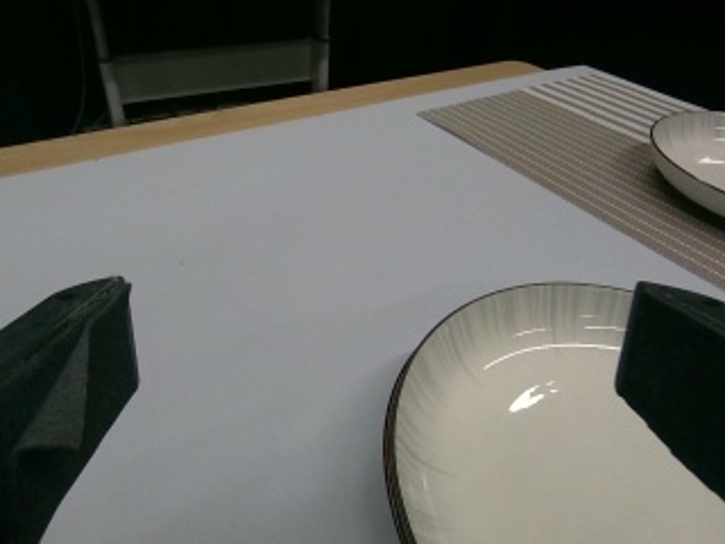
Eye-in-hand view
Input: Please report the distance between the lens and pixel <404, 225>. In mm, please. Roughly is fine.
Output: 335 millimetres.
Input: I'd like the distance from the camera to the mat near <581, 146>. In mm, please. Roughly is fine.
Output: 450 millimetres.
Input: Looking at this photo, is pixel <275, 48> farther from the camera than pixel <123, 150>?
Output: Yes.
